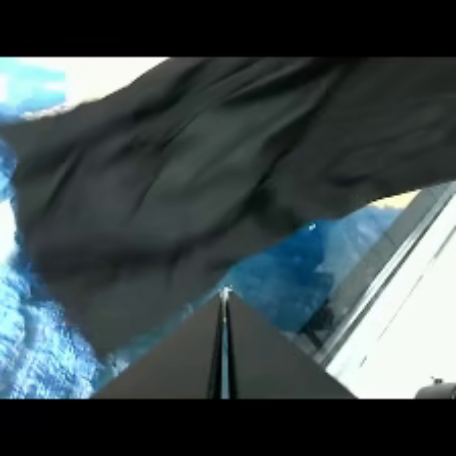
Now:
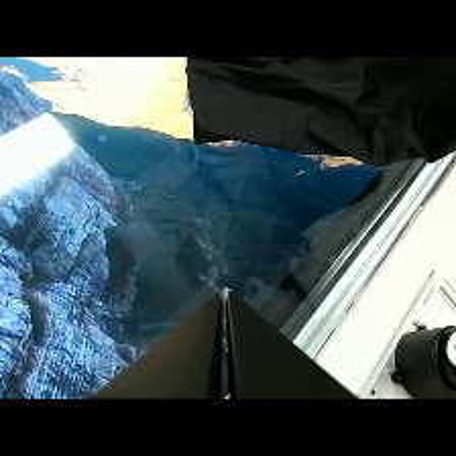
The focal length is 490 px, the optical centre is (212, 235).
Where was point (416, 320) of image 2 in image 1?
[433, 373]
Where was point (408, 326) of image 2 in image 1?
[425, 379]
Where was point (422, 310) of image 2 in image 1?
[439, 363]
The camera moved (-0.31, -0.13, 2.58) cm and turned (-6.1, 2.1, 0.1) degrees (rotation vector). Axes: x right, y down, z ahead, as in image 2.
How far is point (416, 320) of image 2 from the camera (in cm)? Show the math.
Same point in image 1: (433, 373)
Lens distortion: small
Without the rotation = (433, 373) rotated by (6.1, -2.1, -0.1) degrees = (407, 316)
Parallax in x = 407 - 416 = -9 px, too small to triangulate
Depth ≈ 75.9 cm
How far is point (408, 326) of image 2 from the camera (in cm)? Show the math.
Same point in image 1: (425, 379)
Lens distortion: small
Without the rotation = (425, 379) rotated by (6.1, -2.1, -0.1) degrees = (399, 322)
Parallax in x = 399 - 408 = -9 px, too small to triangulate
Depth ≈ 74.5 cm
